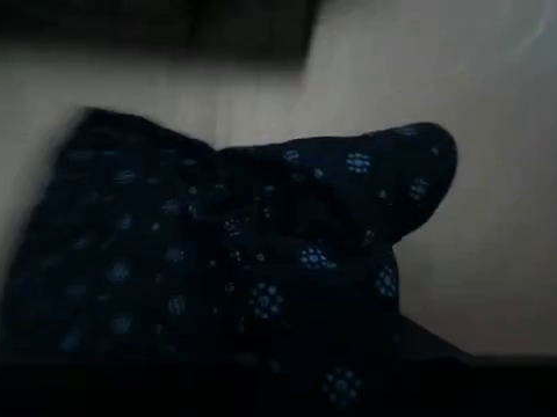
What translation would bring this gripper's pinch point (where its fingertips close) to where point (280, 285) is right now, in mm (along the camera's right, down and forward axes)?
(-3, -3, -32)

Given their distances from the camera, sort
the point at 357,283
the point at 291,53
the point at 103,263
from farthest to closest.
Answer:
the point at 291,53 > the point at 103,263 > the point at 357,283

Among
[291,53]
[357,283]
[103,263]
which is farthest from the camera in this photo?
[291,53]

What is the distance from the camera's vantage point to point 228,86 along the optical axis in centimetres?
18.0

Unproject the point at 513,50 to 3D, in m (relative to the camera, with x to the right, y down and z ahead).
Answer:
(0.101, -0.068, 0.168)

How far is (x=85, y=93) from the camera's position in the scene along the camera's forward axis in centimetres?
18.8

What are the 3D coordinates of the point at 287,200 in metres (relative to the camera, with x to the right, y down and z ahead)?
(0.002, -0.002, 0.095)

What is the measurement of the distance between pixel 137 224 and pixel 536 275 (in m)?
0.163

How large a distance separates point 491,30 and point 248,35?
0.352 ft

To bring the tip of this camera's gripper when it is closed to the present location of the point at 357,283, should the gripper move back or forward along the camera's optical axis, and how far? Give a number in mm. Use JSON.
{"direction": "back", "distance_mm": 27}

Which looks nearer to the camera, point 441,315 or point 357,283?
point 357,283

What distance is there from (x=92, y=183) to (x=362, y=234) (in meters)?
0.121

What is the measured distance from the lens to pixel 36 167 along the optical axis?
18.9 centimetres

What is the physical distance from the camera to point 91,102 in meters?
0.187

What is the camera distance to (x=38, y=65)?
19.1 centimetres

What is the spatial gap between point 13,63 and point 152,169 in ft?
0.390

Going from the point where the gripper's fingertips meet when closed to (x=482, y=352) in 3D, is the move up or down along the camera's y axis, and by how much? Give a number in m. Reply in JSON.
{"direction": "down", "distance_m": 0.042}

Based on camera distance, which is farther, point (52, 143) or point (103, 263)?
point (52, 143)

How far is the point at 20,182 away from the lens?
0.189 meters

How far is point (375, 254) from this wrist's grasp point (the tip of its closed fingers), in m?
0.030

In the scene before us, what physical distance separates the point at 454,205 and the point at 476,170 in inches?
0.69

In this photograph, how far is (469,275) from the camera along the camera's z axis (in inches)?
6.53

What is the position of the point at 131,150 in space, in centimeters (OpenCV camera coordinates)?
(-6.5, -2.6, 16.3)

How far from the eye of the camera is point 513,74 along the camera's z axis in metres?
0.167

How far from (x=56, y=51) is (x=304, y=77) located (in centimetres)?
13.2

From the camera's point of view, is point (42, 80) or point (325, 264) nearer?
point (325, 264)

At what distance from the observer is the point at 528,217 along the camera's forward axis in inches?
6.48
